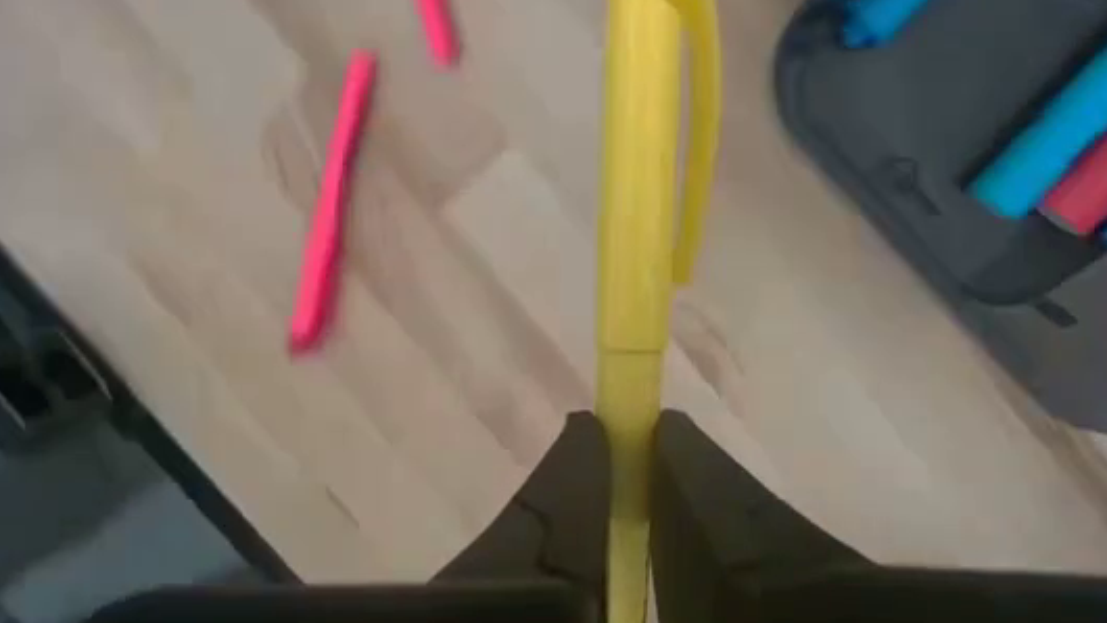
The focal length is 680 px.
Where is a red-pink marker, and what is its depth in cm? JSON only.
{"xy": [320, 270], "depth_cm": 29.4}
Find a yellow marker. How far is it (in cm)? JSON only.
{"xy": [631, 358], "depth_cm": 9.8}
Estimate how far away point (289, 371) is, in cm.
32.3
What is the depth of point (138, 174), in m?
0.31
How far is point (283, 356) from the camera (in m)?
0.32
